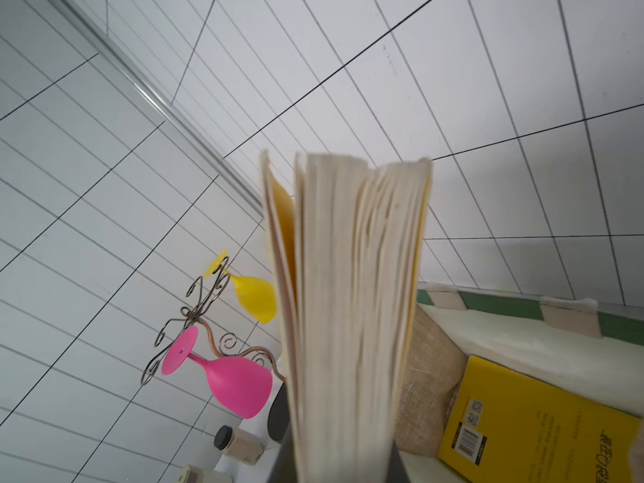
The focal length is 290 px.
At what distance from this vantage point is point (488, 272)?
0.515 meters

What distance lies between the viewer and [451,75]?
0.302m

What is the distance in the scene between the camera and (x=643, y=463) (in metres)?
0.154

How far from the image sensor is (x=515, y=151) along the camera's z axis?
32.4 cm

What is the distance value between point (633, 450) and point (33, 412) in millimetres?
891

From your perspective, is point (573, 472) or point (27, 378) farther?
point (27, 378)

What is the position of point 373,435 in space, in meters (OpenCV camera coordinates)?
(0.013, 0.044, 0.068)

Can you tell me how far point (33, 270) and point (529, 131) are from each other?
86.4cm

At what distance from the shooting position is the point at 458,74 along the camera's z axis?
11.73 inches

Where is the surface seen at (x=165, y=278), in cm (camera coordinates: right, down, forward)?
(-38.5, 8.5, 73.4)

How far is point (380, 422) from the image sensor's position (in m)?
0.069

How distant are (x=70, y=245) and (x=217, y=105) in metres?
0.413

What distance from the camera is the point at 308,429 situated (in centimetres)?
6.6

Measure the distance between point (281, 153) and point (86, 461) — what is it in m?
0.741

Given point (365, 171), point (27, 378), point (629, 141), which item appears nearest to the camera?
point (365, 171)

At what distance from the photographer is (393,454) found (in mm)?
73

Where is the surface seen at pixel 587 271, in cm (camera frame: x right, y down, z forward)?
(38.5, 4.1, 38.9)

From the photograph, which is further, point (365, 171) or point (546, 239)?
point (546, 239)

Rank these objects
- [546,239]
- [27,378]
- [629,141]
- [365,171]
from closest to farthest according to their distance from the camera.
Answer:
[365,171] < [629,141] < [546,239] < [27,378]

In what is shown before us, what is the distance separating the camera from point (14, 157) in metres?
0.588

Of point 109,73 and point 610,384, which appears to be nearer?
point 610,384

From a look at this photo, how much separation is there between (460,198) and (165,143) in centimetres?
70.0

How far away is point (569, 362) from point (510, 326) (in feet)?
0.195
